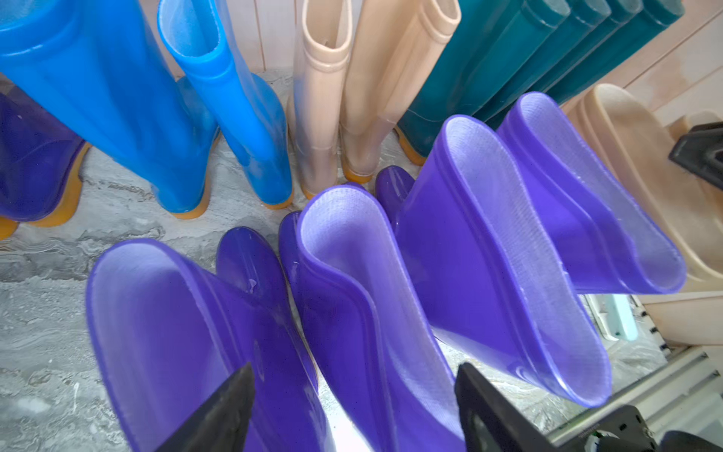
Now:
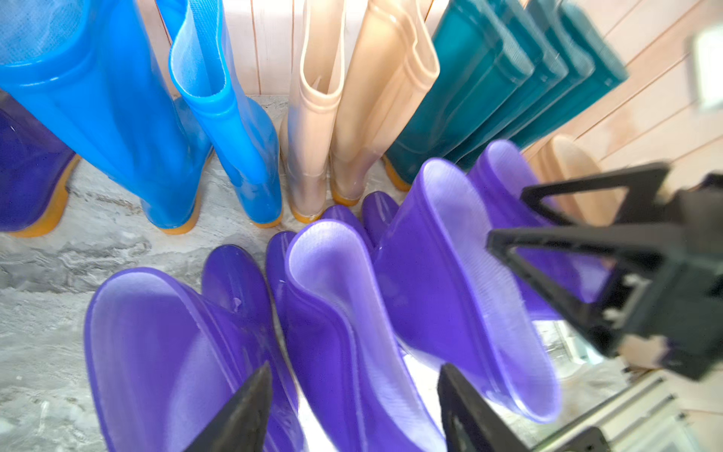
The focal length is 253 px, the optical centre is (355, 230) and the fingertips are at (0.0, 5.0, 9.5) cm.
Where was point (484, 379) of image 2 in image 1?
[522, 359]
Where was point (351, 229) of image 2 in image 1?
[369, 196]
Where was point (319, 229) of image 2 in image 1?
[333, 198]
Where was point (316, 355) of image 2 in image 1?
[335, 335]
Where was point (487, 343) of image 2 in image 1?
[525, 319]
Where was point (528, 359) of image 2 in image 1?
[571, 336]
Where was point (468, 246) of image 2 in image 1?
[498, 212]
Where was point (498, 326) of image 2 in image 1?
[534, 301]
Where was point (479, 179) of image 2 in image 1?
[509, 138]
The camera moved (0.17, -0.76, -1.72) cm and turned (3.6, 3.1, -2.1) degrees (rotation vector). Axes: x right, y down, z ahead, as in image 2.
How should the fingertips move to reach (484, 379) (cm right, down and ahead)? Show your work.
In image 1: (522, 359)
Lens distortion: small
Without the rotation = (522, 359) rotated by (-3.6, -3.1, 2.1) degrees = (503, 381)
Shift in x = 503 - 484 = 19 px
Pixels from centre = 503 - 355 = 148 px
Depth = (focal length × move right - pixels from centre × move ahead) / shift = (253 × 0.17 - 148 × (-1.72)) / 19 = (43.01 - (-254.56)) / 19 = 297.57 / 19 = 15.7 cm
Right of the camera ≈ 8.1 cm
Down from the camera ≈ 8.6 cm
Offset = (right, down, depth) - fingertips = (8.1, 8.6, 15.7) - (0.0, 5.0, 9.5) = (8.1, 3.6, 6.2) cm
Between the fingers? no
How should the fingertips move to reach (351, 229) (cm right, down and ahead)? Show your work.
In image 1: (369, 196)
Lens distortion: small, but non-square pixels can throw off triangulation
Depth by eye ≈ 14.6 cm
Right of the camera = (x - centre x) × depth / focal length = (351 - 355) × 14.6 / 253 = -0.2 cm
Down from the camera = (y - centre y) × depth / focal length = (229 - 230) × 14.6 / 253 = -0.1 cm
Offset = (right, down, depth) - fingertips = (-0.2, -0.1, 14.6) - (0.0, 5.0, 9.5) = (-0.2, -5.1, 5.1) cm
Between the fingers? no
